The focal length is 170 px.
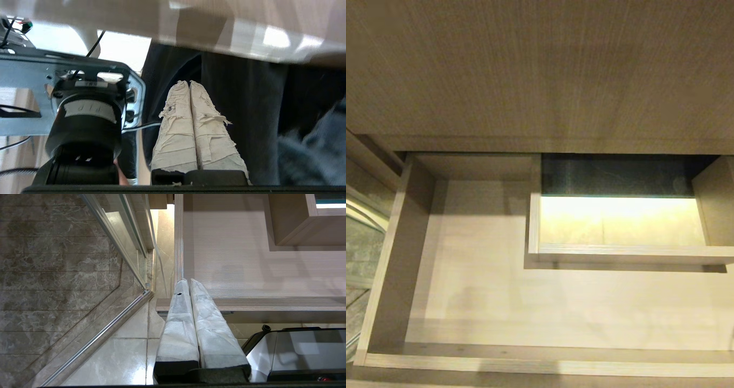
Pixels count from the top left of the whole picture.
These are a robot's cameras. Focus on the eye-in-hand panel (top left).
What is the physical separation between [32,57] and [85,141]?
0.426 ft

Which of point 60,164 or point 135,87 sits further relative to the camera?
point 135,87

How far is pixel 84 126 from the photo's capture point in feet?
0.661

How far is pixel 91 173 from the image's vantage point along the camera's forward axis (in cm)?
17.7

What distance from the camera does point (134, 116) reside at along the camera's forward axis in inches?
11.09

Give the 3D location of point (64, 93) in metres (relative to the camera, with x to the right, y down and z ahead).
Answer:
(-0.148, -0.005, 0.235)

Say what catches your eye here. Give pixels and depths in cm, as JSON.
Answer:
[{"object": "metal bracket", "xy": [21, 74], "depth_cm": 22.7}]

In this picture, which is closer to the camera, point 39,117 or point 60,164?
point 60,164

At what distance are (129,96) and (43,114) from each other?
0.144 m

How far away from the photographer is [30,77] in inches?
9.12

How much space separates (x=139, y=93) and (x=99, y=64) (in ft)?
0.230

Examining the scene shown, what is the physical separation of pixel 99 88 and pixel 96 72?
0.024 metres

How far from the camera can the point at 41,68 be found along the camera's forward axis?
0.227 metres

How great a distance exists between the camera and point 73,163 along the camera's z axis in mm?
181

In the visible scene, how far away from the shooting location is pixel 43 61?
0.222 meters

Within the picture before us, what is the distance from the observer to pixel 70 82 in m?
0.241

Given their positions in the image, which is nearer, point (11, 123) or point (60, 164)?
point (60, 164)

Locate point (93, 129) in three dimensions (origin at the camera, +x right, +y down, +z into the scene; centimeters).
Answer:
(-9.3, 3.8, 20.4)
